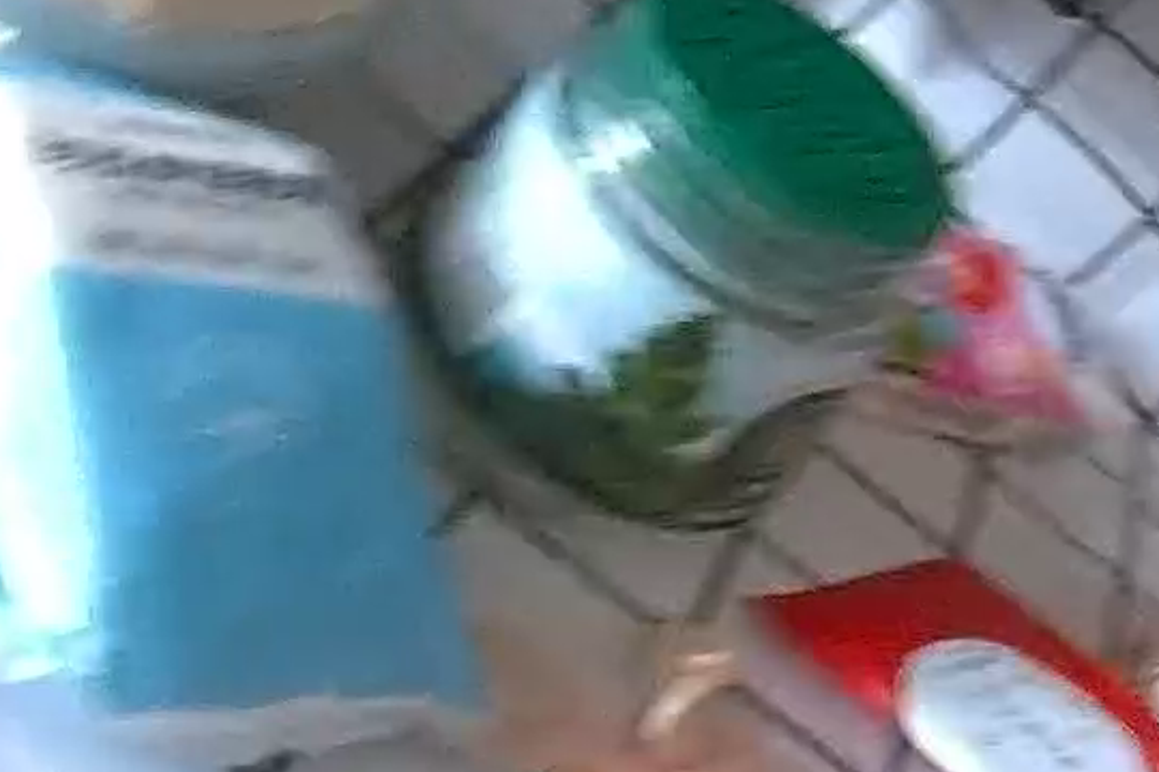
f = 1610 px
Q1. Getting the green-lidded jar to the red sachet means moving it which way on screen, right or left?
A1. Right.

Q2. Relative to where the green-lidded jar is in the frame, is the red sachet up or down?
A2. Down.

Q3. At a 2.2 inches opening, is the green-lidded jar narrow enough for the gripper fingers? Return a boolean.
A3. False

